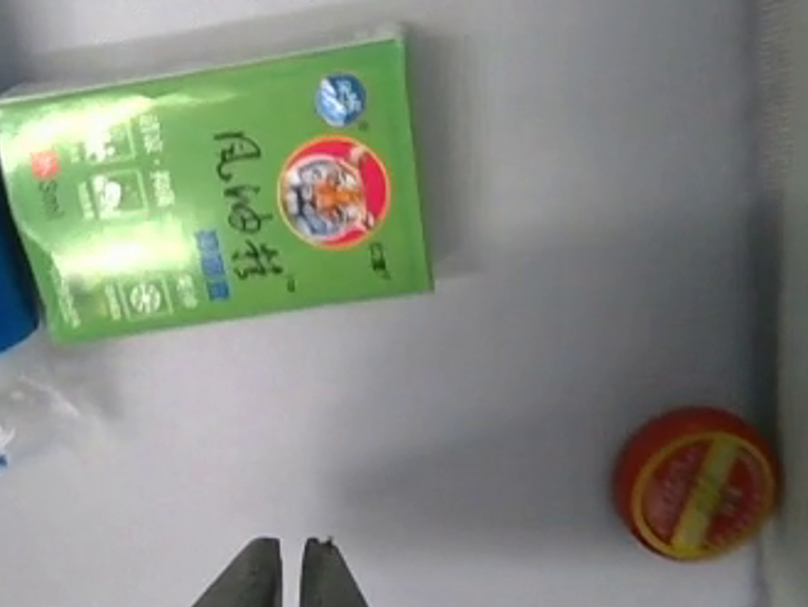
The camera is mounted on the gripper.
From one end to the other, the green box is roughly 0.06 meters.
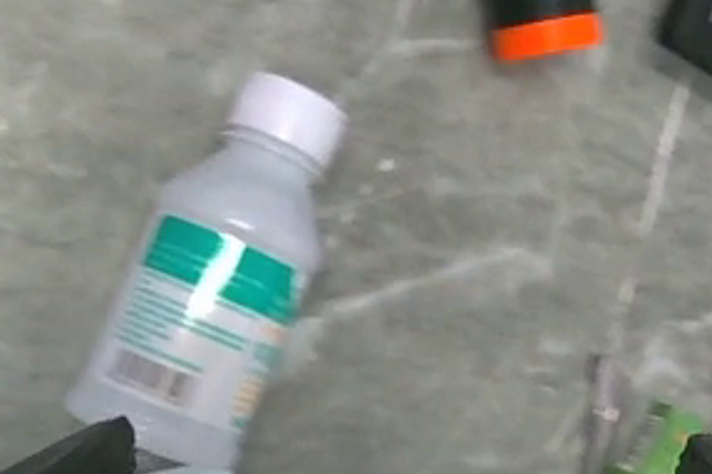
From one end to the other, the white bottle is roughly 0.10 meters.
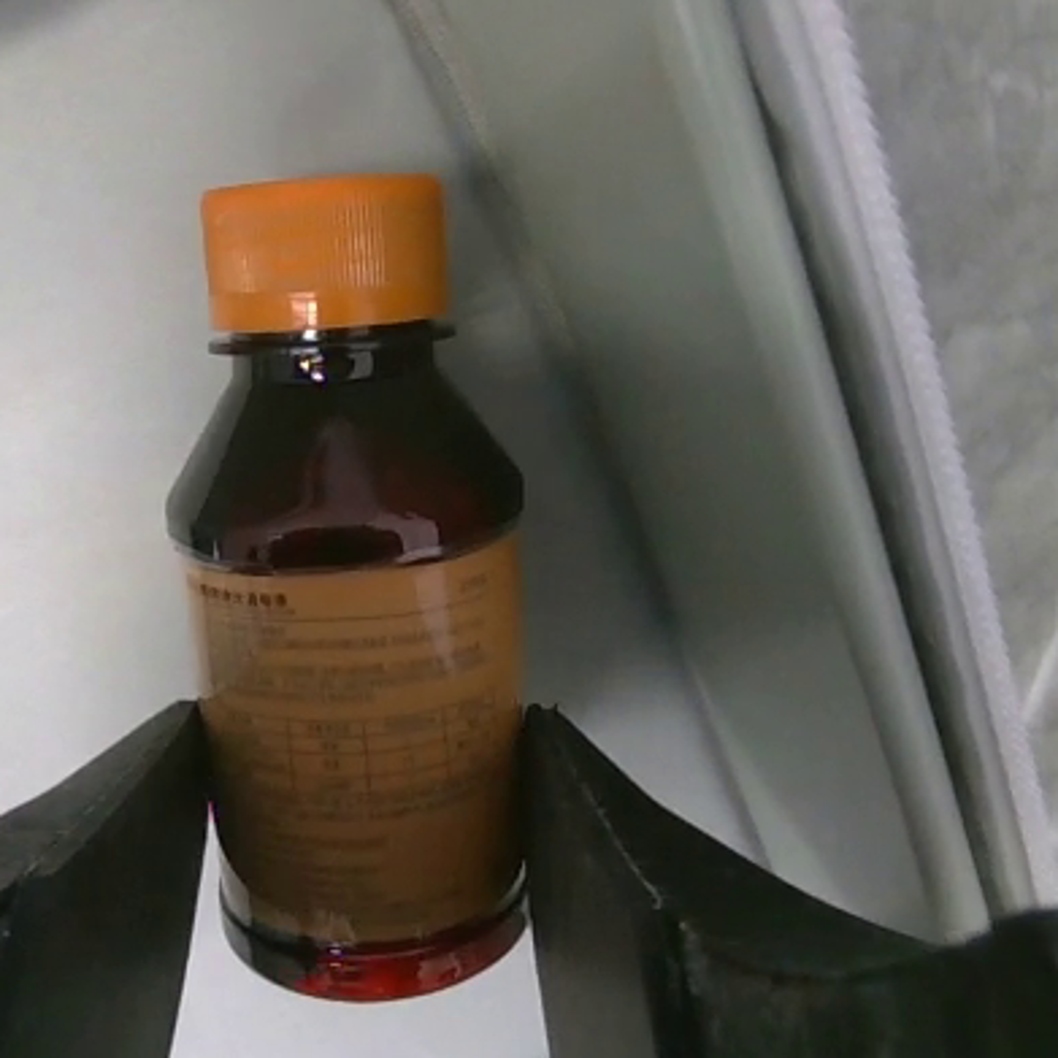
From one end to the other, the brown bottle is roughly 0.10 meters.
